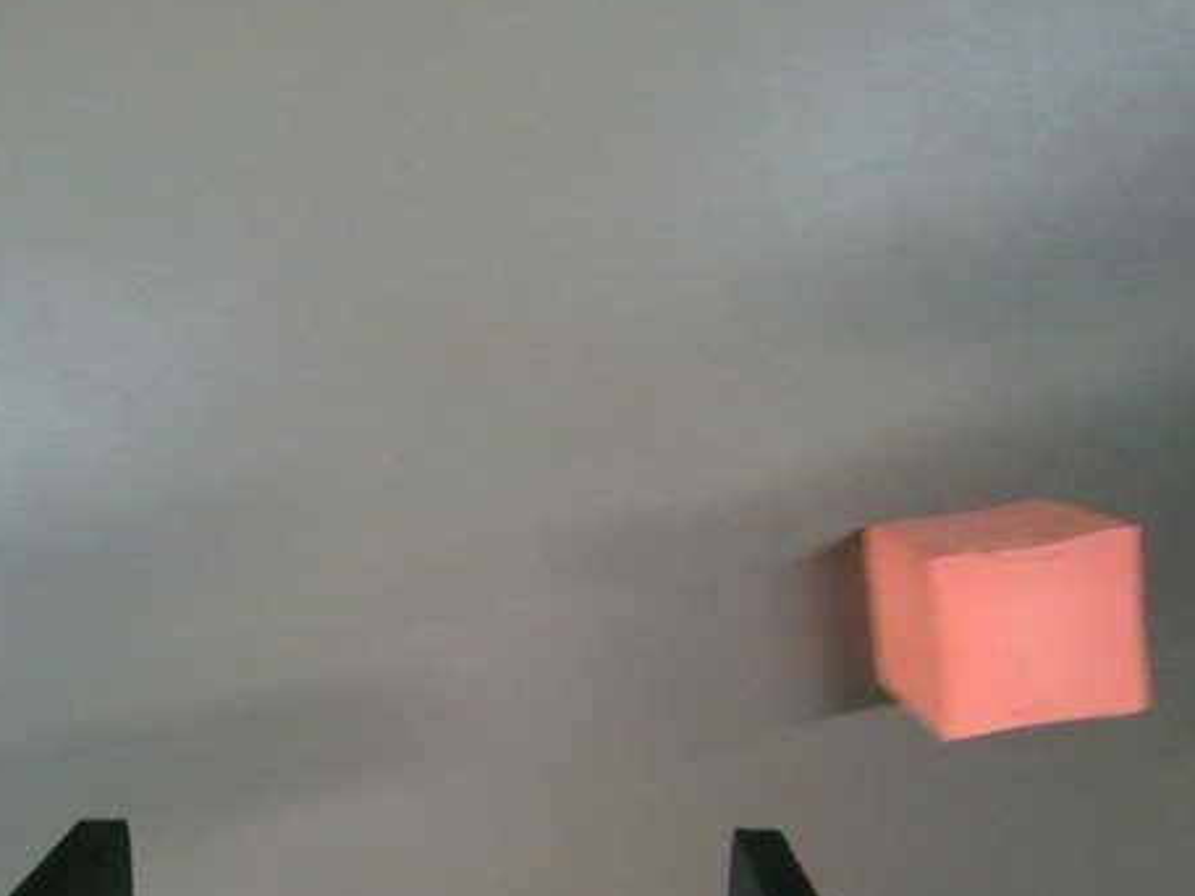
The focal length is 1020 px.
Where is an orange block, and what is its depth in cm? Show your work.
Pixel: (1007, 609)
Endpoints: (874, 636), (1141, 598)
Apparent size = sqrt((1141 - 874)^2 + (636 - 598)^2) = 270 px
Actual size ≈ 8.2 cm
Distance from the camera = focal length * actual size / apparent size = 1020 * 8.2 / 270 = 31.0 cm
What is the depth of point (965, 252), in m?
0.34
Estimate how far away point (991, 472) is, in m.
0.36
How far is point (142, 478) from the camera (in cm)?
36.6
